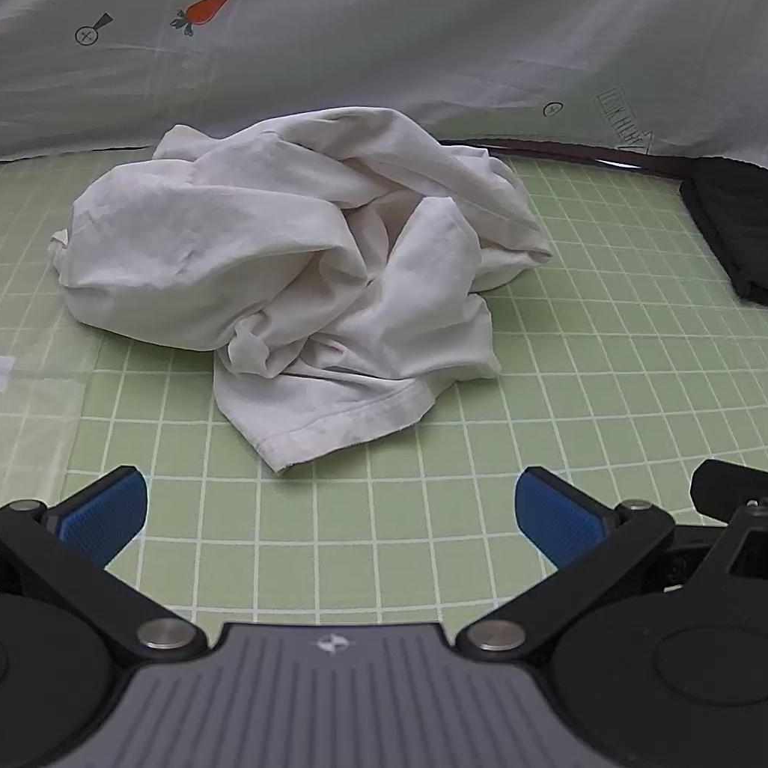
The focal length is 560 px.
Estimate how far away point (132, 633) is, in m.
0.060
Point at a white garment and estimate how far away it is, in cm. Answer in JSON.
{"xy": [302, 260], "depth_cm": 38.2}
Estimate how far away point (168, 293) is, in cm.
36.2
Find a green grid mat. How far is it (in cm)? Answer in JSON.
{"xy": [632, 394], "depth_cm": 43.0}
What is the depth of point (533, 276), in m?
0.525
